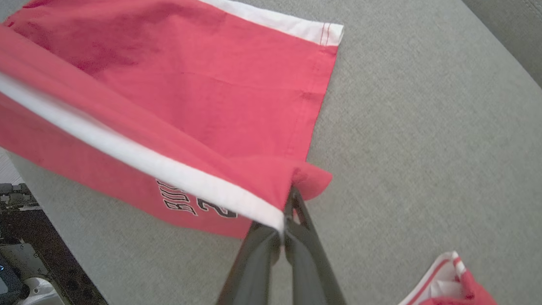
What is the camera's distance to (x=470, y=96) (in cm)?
22.0

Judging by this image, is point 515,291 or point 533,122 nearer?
point 515,291

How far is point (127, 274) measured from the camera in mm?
213

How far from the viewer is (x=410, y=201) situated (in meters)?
0.198

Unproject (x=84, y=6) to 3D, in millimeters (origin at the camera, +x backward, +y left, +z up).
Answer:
(-235, 175, 137)

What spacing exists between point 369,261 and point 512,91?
0.220 m

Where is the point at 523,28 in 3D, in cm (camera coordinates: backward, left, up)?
(-31.1, -34.2, 17.0)

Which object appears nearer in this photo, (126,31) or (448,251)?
(448,251)

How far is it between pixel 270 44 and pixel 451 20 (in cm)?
18.5

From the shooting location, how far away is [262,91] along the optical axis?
218mm

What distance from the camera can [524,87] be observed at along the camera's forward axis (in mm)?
227

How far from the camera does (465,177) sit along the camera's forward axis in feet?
0.667

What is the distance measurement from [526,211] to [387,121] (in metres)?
0.153

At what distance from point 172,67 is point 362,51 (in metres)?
0.175

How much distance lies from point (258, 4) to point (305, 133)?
134mm

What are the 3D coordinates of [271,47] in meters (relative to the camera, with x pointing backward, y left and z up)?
(-0.228, -0.001, 0.095)

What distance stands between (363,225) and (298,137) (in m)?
0.092

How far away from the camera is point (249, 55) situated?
22.7cm

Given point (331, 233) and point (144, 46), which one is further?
point (144, 46)

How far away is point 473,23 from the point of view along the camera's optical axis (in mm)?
242

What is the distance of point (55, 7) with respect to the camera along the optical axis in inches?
9.11
